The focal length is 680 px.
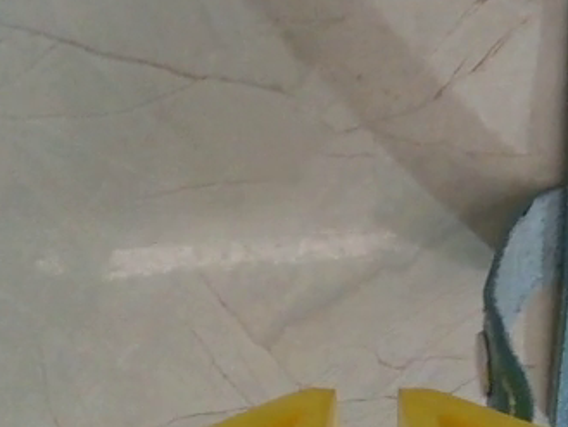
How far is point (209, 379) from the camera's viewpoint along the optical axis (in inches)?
5.52

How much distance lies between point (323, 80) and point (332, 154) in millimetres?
14

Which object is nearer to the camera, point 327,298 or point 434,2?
point 434,2

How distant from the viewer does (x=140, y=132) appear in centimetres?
11.8

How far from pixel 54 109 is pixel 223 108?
0.027 meters

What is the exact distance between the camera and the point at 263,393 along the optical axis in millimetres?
143

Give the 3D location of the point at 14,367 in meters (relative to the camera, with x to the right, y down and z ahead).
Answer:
(-0.050, 0.028, 0.134)

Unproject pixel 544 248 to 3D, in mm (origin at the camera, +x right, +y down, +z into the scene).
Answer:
(53, 7, 133)

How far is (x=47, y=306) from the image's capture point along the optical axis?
13.0cm

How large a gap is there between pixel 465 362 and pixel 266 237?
53 mm

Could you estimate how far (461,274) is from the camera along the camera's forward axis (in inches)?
5.37

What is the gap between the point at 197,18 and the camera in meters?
0.111

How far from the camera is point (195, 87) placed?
0.379ft

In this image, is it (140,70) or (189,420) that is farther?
(189,420)

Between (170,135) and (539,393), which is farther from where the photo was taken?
(539,393)

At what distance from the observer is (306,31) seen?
113 mm

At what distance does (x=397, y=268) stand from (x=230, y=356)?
0.037m

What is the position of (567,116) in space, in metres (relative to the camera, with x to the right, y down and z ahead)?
(0.054, -0.018, 0.124)

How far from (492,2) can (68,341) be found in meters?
0.099

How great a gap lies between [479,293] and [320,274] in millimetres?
34

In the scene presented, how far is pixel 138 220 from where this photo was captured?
0.124 m
